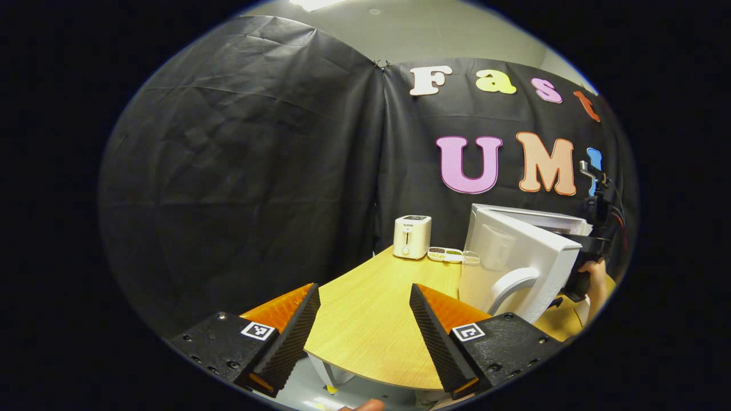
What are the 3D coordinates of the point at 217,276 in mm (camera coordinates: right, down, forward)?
(-378, 197, 322)

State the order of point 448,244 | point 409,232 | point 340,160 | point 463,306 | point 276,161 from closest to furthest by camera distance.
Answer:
point 463,306 → point 276,161 → point 409,232 → point 340,160 → point 448,244

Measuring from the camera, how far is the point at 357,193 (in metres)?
0.778

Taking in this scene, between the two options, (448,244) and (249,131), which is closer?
(249,131)

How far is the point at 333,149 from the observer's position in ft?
2.070

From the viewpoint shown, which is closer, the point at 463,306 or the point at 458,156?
the point at 463,306

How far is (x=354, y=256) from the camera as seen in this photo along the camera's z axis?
784 millimetres

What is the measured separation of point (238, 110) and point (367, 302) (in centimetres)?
61.6

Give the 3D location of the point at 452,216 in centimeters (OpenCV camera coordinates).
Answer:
(39.6, 3.9, 75.9)

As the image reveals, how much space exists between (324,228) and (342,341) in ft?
1.474

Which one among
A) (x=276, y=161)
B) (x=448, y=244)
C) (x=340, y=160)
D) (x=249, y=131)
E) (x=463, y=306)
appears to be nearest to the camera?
(x=463, y=306)

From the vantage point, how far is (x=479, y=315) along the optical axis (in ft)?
0.251

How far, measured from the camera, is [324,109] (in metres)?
0.575

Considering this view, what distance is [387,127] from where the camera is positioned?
908 millimetres

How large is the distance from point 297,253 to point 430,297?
50.0 cm

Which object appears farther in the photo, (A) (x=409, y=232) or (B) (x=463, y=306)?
(A) (x=409, y=232)

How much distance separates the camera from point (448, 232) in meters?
0.774

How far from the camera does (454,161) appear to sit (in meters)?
0.734

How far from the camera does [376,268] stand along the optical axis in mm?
501

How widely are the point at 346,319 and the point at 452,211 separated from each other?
2.249 feet

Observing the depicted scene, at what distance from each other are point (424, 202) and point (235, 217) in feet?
2.515

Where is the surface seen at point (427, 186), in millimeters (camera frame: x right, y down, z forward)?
(295, -122, 822)

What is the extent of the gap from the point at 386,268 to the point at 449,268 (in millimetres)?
206
